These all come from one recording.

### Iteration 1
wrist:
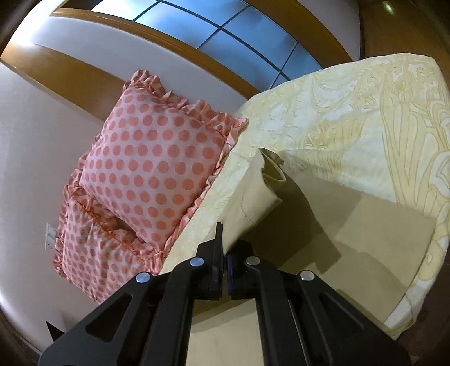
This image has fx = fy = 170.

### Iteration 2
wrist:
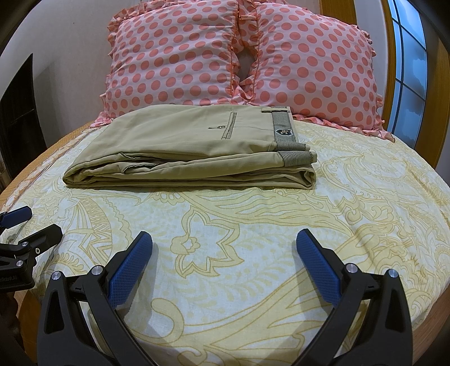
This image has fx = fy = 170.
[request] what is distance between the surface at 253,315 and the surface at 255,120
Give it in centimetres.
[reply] 26.8
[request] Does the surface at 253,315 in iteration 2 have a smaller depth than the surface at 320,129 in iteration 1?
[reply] yes
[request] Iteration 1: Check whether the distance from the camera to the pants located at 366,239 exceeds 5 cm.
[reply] yes
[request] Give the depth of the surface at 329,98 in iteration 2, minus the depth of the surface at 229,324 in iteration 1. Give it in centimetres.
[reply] 19.7
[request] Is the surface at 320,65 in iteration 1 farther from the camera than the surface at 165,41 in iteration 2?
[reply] yes
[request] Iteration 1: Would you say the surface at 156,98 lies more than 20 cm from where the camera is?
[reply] yes
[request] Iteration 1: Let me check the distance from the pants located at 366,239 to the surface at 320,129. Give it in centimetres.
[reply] 13.3
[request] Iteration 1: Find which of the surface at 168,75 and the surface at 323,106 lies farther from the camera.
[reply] surface at 168,75
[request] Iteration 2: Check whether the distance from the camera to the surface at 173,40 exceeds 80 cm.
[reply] no
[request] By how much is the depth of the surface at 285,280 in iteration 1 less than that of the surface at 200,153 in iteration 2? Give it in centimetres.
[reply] 9.5
